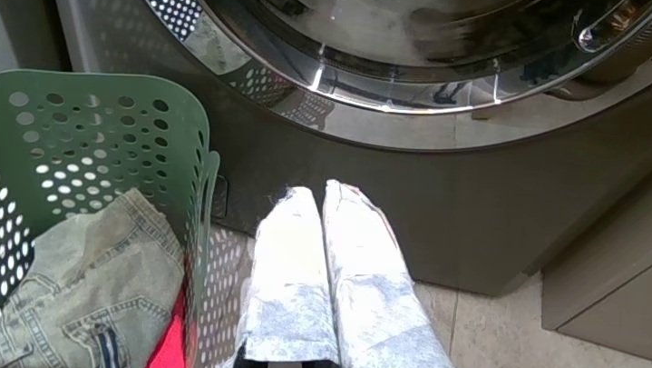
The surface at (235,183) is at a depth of 0.791 m.
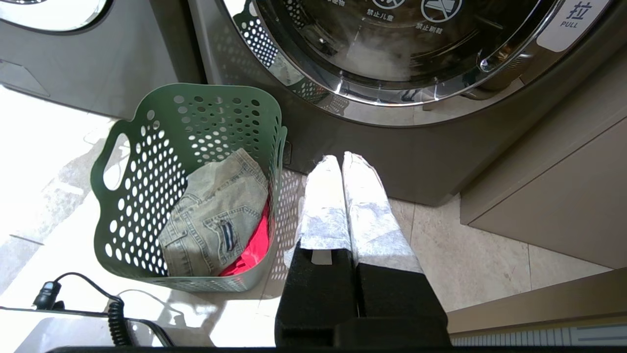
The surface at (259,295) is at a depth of 0.733 m.
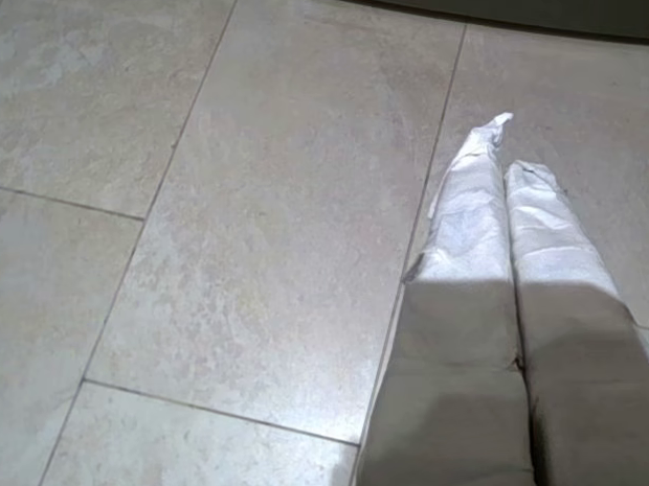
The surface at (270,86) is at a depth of 0.930 m.
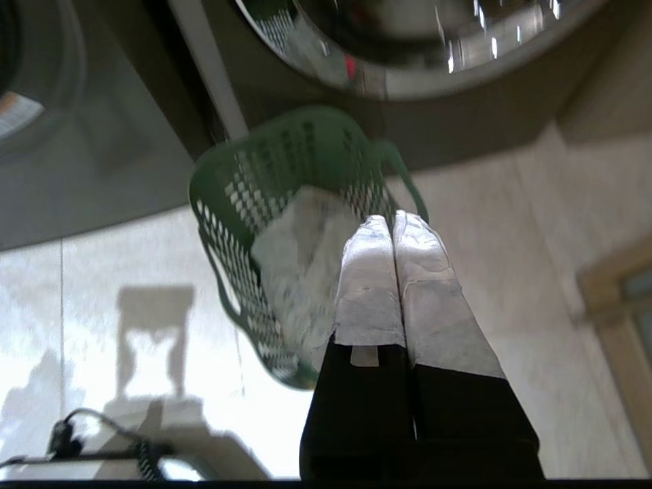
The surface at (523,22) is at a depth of 0.567 m.
